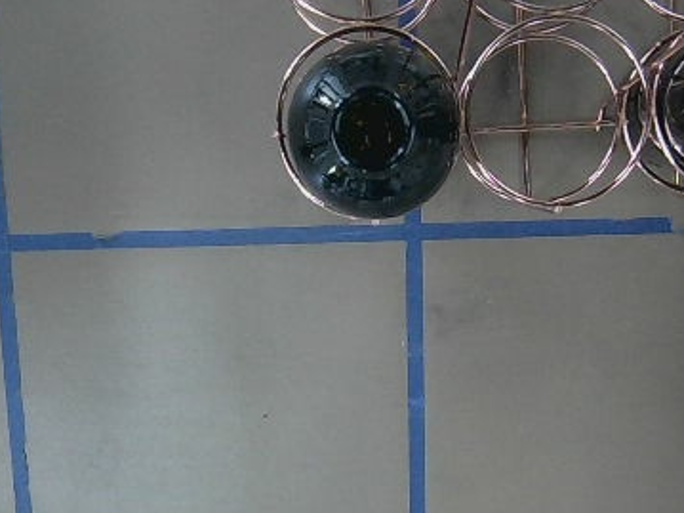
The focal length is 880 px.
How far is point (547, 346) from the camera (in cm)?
53.3
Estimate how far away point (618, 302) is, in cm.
53.0
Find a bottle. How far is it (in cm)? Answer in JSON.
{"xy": [374, 105], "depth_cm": 26.2}
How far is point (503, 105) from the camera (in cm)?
51.0
